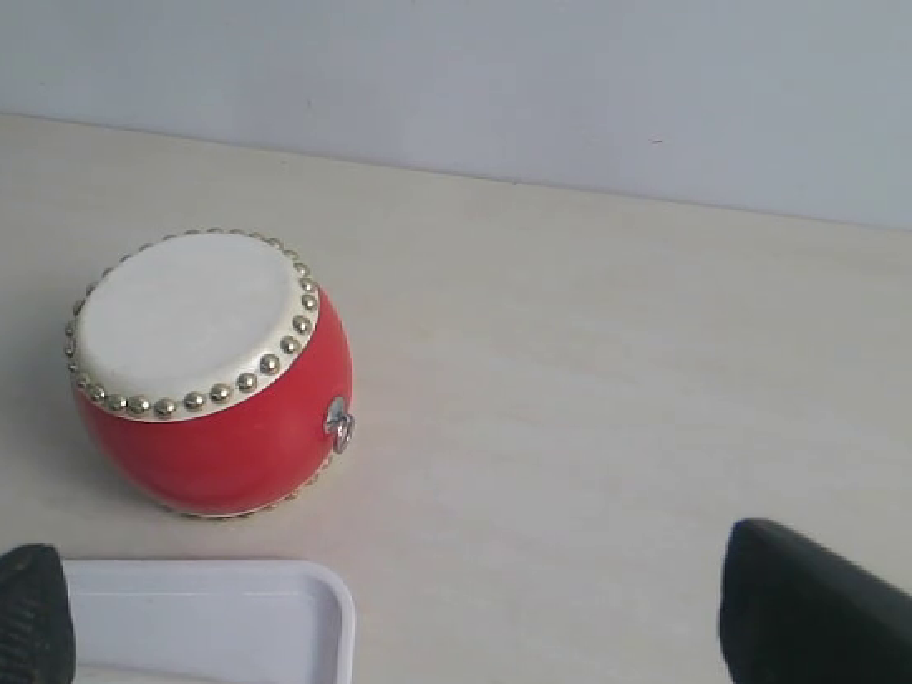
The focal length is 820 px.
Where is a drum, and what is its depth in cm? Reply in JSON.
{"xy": [208, 351], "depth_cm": 36.9}
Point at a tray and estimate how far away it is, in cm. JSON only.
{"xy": [247, 621], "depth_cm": 39.5}
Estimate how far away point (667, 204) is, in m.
0.56
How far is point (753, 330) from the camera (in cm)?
47.9
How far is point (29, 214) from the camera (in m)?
0.64
